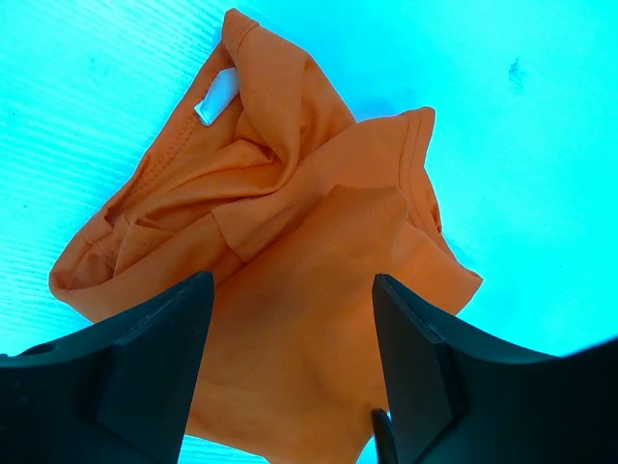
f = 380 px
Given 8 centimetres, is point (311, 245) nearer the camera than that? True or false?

false

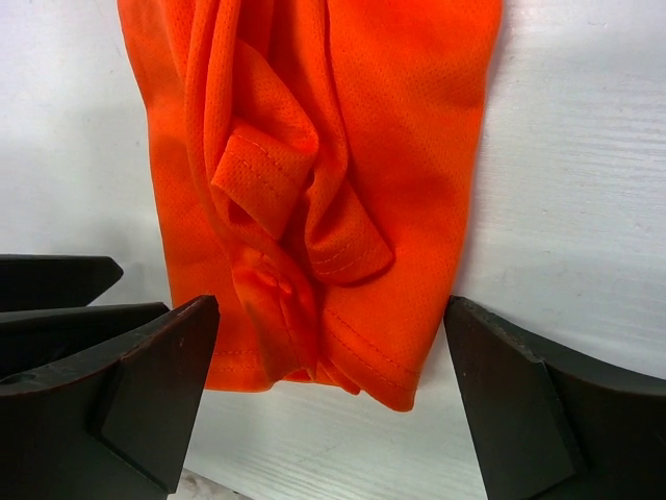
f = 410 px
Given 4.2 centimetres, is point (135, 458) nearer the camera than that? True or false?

false

